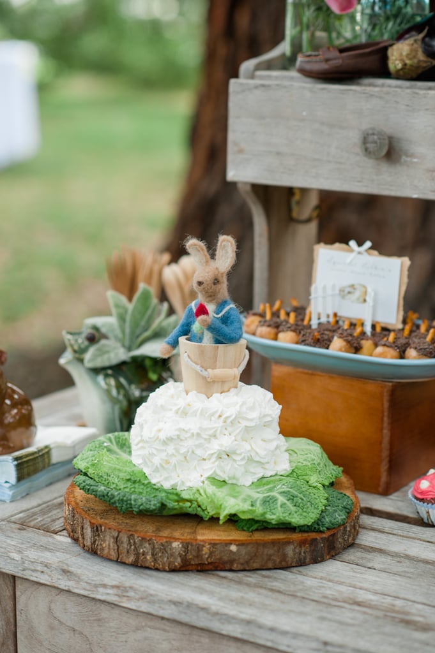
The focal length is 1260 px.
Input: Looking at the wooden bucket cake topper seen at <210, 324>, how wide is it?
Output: Roughly 7 cm.
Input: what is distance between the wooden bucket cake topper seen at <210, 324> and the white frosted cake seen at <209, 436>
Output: Roughly 12 cm.
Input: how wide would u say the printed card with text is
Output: Roughly 12 cm.
